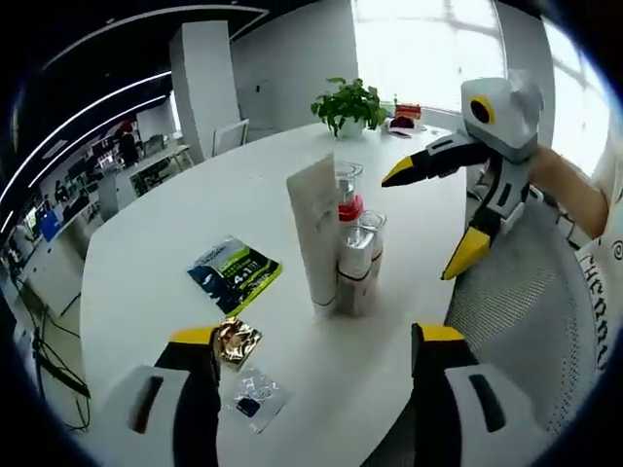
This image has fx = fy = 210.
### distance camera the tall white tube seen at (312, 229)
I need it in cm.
15.8

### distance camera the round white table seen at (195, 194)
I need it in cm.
61.9

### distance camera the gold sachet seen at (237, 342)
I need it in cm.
22.1

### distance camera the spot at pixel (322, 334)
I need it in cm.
22.9

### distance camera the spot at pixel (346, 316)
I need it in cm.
24.6

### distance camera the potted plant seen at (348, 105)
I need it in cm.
83.5

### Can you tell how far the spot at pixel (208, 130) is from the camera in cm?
226.3

